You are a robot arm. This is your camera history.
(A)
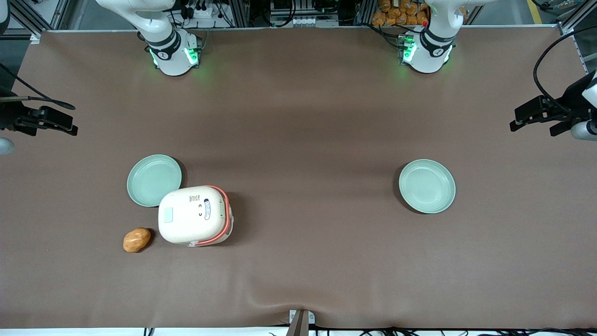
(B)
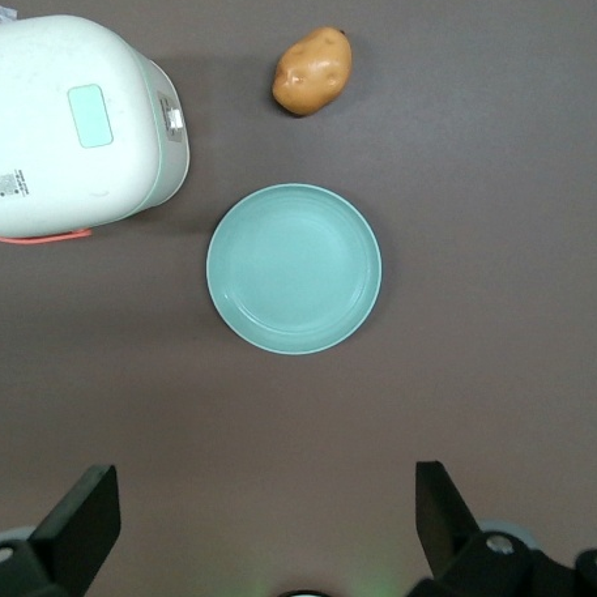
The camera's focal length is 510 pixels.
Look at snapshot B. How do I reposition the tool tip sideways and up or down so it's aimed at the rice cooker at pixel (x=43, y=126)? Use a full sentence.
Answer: Lining the jaws up with the rice cooker at pixel (x=43, y=126) requires a translation of 7.5 inches left and 5.7 inches up.
